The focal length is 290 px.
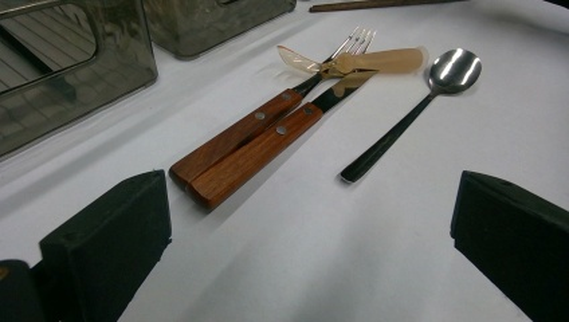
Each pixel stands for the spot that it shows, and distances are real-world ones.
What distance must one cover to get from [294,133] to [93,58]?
0.12m

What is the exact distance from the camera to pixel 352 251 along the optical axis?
13.9cm

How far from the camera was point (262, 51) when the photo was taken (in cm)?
24.1

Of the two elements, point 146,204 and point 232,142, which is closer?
point 146,204

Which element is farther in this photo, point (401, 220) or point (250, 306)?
point (401, 220)

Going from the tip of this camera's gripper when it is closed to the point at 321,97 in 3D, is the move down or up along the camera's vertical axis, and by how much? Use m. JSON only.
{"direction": "up", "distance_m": 0.052}

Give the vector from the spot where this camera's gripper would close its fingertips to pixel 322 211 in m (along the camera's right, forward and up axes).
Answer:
(0.010, 0.038, -0.019)

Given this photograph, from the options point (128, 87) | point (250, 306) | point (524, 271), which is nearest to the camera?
point (524, 271)

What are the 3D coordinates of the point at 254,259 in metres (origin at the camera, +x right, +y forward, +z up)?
(-0.014, 0.130, -0.044)

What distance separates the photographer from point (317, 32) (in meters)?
0.28

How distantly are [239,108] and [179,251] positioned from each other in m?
0.10

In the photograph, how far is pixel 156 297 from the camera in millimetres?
115

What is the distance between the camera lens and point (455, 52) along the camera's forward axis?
240 mm

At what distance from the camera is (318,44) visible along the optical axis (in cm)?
26.3

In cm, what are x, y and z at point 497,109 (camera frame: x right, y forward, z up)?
(17.3, 23.5, 4.2)

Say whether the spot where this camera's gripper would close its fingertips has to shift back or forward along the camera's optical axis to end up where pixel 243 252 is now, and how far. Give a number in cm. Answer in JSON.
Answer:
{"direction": "forward", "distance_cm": 1.8}

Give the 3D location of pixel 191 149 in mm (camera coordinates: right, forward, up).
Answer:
(-53, 165, 7)

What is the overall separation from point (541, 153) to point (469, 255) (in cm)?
18.5

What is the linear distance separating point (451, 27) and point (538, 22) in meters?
0.15

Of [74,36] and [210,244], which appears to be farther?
[74,36]

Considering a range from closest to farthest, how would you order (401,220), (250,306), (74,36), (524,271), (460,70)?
1. (524,271)
2. (250,306)
3. (401,220)
4. (74,36)
5. (460,70)

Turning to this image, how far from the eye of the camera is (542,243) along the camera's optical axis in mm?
62

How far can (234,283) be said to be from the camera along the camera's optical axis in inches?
4.81

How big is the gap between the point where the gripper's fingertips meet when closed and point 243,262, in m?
0.05

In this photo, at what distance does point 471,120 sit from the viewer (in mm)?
221

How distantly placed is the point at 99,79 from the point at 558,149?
0.31 meters
